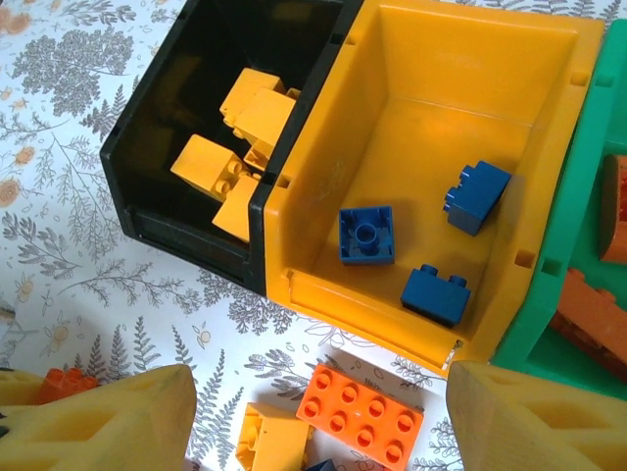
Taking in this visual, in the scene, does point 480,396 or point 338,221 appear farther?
point 338,221

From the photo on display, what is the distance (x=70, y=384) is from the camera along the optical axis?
0.252m

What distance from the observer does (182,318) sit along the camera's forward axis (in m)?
0.271

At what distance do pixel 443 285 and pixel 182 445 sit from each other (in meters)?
0.150

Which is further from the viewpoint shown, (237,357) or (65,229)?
(65,229)

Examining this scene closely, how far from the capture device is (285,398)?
23.7 cm

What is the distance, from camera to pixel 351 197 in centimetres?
26.0

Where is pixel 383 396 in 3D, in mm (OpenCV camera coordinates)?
(36, 88, 207)

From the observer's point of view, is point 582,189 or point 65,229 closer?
point 582,189

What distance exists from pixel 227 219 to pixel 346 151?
86 millimetres

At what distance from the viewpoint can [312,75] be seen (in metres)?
0.208

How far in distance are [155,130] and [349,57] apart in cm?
13.6

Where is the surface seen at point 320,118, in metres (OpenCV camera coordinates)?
(0.002, -0.060, 0.197)

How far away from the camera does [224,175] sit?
0.261 m

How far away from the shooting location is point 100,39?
1.271 ft

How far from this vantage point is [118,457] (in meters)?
0.061

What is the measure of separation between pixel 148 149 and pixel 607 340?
27.9cm

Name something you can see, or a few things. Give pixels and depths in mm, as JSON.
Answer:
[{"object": "eight-stud brick", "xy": [364, 421], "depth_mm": 205}, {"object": "yellow-orange bin", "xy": [323, 177], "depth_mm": 216}]
